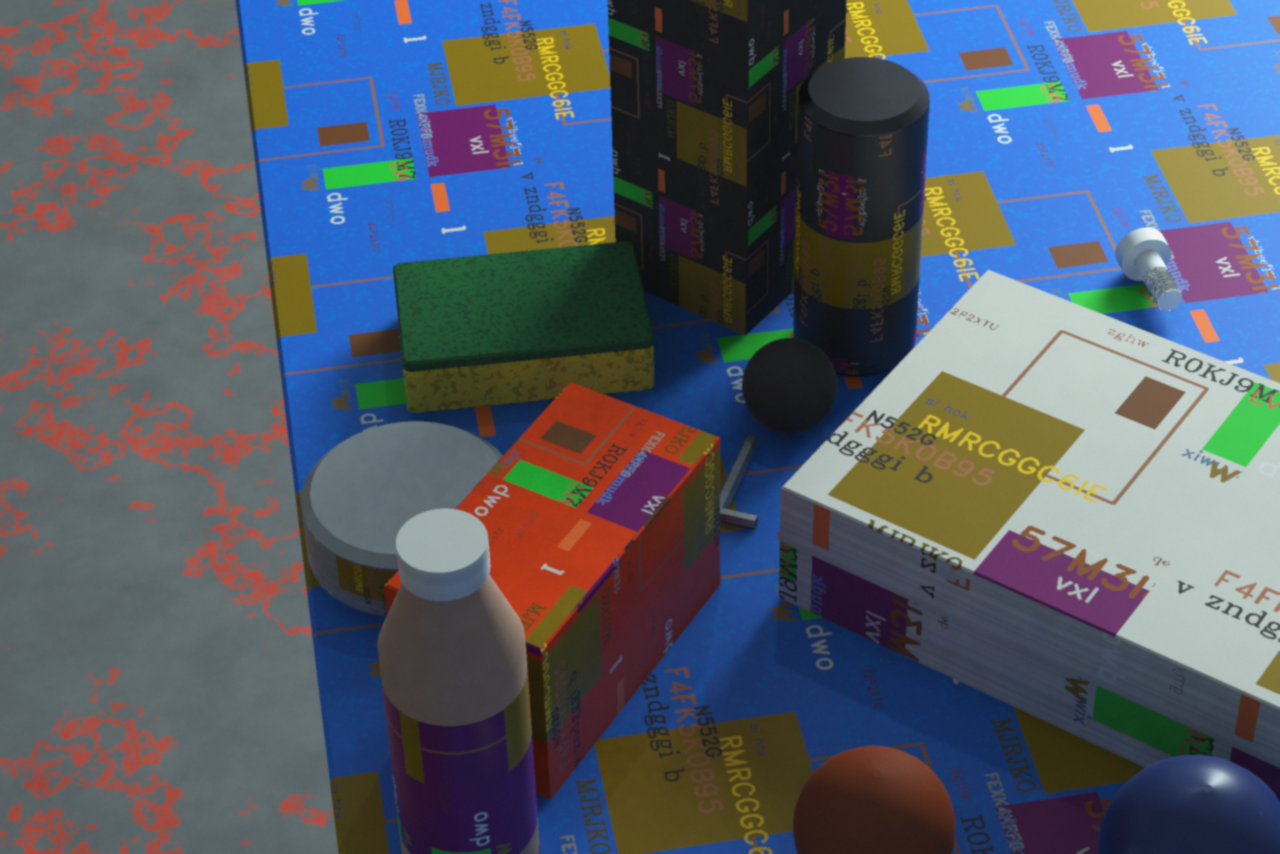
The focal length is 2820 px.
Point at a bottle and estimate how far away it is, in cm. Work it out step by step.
Position in the image: (456, 696)
Endpoints: (382, 689), (527, 678)
Apparent span = √((527 − 382)² + (689 − 678)²) = 145 px
Physical span ≈ 4.9 cm
Depth = focal length × physical span ÷ apparent span = 2820 × 4.9 ÷ 145 = 95.3 cm
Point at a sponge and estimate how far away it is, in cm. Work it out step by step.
Position in the image: (522, 326)
Endpoints: (400, 338), (648, 313)
Apparent span = √((648 − 400)² + (338 − 313)²) = 249 px
Physical span ≈ 10.5 cm
Depth = focal length × physical span ÷ apparent span = 2820 × 10.5 ÷ 249 = 118.9 cm
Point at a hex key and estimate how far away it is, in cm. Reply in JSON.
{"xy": [733, 486], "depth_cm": 115.1}
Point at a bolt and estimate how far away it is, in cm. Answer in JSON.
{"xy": [1149, 265], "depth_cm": 123.5}
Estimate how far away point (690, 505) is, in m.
1.059
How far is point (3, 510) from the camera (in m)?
2.166
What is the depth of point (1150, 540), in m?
1.044
